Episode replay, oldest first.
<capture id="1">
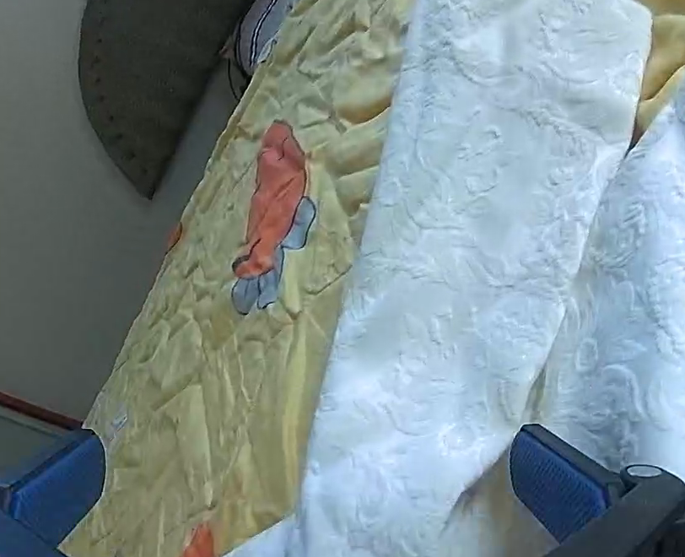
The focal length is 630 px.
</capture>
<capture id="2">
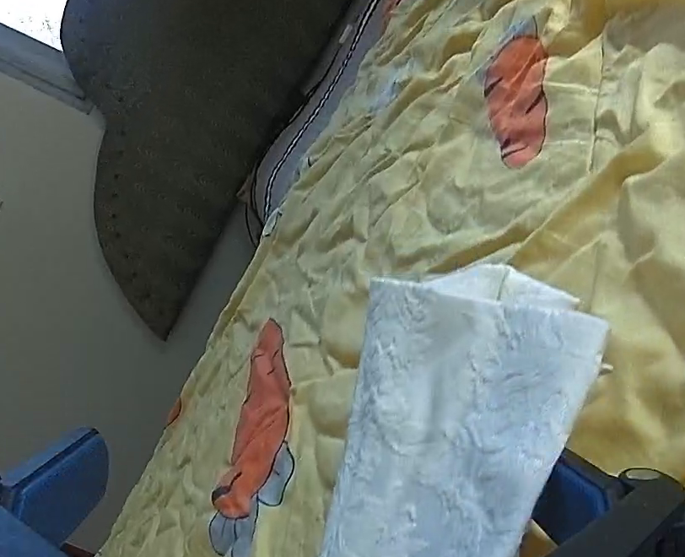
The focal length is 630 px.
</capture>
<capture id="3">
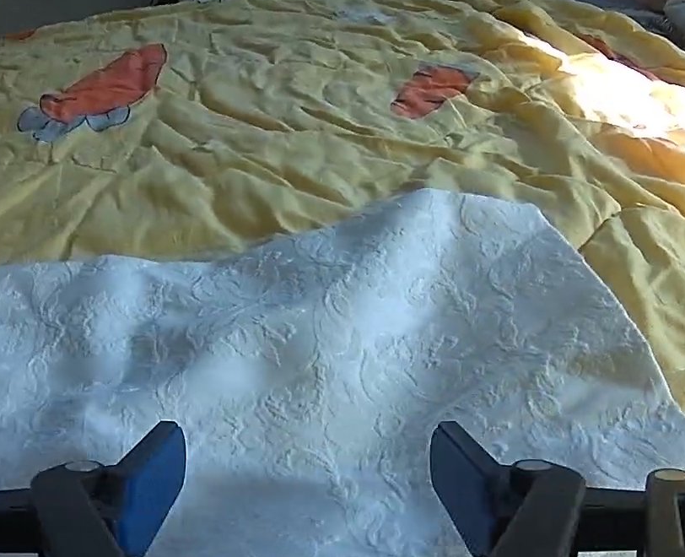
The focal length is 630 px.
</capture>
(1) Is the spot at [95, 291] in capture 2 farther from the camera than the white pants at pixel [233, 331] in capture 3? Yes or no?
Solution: yes
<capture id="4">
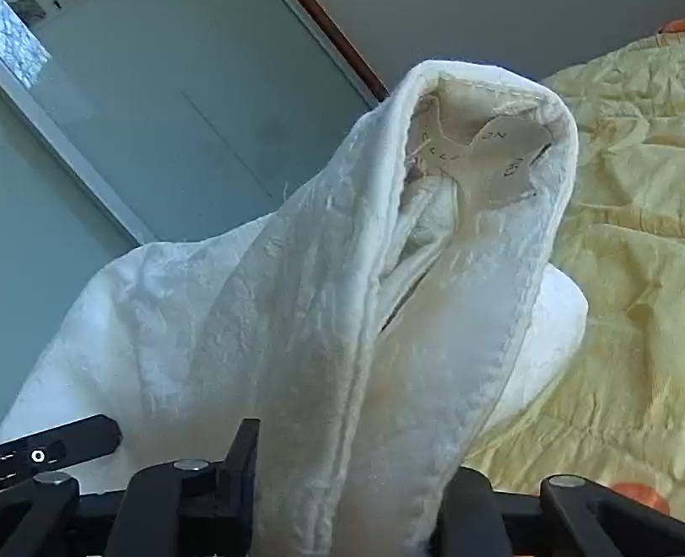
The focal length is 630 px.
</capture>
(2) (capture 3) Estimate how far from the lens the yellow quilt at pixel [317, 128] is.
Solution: 38.6 cm
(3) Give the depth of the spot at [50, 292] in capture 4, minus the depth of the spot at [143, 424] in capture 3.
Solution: 85.1 cm
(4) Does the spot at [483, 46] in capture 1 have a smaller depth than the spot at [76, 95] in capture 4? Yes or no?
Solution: yes
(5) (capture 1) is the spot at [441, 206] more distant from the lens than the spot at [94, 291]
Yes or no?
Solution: no
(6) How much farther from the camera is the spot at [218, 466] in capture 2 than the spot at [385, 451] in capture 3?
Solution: 26.3 cm
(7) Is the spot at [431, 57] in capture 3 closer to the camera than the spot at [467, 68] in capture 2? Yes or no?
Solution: no
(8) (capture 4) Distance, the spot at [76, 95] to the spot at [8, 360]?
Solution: 51.2 cm
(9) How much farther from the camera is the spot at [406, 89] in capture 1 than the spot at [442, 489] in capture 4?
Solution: 11.5 cm
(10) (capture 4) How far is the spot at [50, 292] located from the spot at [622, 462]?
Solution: 102.7 cm
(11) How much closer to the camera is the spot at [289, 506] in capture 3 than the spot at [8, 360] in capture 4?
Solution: 79.9 cm
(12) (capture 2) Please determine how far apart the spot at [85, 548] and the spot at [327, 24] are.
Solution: 150.9 cm
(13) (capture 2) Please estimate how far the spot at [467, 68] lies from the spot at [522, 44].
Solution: 7.5 cm
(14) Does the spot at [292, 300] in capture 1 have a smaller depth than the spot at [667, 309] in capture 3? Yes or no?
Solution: no
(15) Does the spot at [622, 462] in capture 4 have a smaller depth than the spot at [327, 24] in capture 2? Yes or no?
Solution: yes
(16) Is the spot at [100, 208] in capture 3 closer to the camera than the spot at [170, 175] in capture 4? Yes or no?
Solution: yes
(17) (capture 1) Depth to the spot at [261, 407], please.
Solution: 31.5 cm
